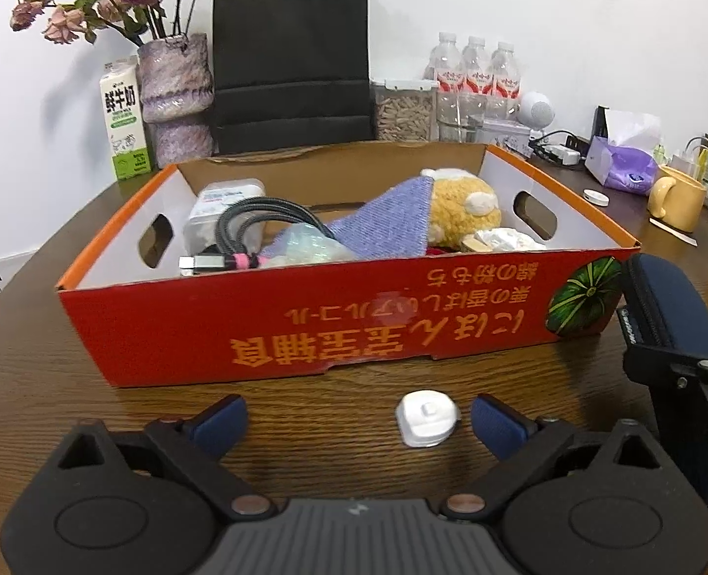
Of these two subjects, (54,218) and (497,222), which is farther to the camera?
(54,218)

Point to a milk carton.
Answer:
(125, 125)

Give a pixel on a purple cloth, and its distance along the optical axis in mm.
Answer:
(387, 219), 250 mm

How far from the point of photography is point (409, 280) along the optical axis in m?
0.157

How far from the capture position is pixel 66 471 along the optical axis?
0.174 feet

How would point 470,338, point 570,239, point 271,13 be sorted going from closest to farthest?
1. point 470,338
2. point 570,239
3. point 271,13

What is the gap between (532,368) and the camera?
19.1cm

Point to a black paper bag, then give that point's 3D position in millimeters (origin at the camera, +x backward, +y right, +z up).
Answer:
(291,61), at (-497, -99, 360)

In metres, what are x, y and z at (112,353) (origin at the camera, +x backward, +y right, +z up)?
(-0.159, -0.126, -0.032)

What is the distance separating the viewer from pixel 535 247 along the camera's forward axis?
256 millimetres

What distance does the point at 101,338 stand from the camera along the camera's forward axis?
15.2cm

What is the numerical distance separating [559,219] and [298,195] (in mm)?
244

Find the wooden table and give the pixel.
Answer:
[43, 371]

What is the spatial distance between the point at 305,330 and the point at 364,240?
0.369 feet

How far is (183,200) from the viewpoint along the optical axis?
0.311m

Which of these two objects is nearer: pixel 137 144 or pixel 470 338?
pixel 470 338

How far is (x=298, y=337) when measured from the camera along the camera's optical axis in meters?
0.168

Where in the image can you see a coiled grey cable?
(259,215)

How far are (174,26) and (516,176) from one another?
1.812 ft

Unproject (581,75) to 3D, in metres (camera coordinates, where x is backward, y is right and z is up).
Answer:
(-0.608, 0.509, 0.490)

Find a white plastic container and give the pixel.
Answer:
(225, 204)

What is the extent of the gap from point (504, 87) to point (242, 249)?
623 mm

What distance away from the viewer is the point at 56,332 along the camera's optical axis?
0.220 metres
